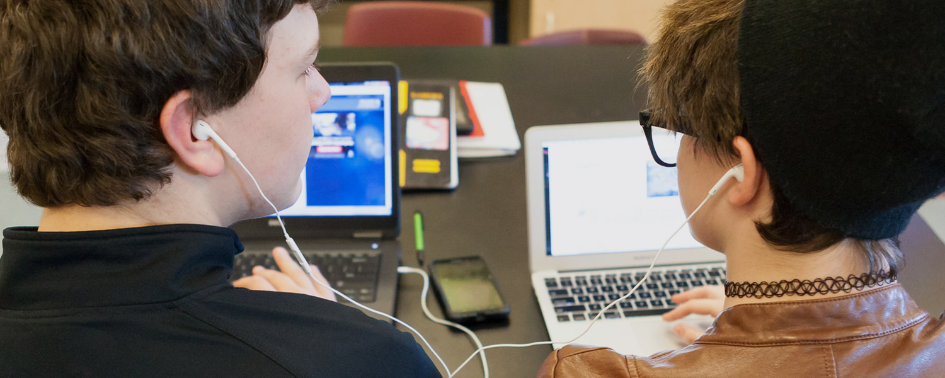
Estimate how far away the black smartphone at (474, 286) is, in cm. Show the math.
Edges: (431, 262), (507, 320)
True span across the line of sight: about 15.4 cm
Span in the image = sqrt((507 - 431)^2 + (320 - 262)^2) = 96 px
Focal length: about 700 px
Depth = focal length * true span / span in the image = 700 * 15.4 / 96 = 112.3 cm
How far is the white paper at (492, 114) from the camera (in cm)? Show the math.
Edges: (487, 82), (487, 157)
True span across the line of sight: about 17.5 cm
Span in the image = 157 - 82 = 75 px
Depth = focal length * true span / span in the image = 700 * 17.5 / 75 = 163.3 cm
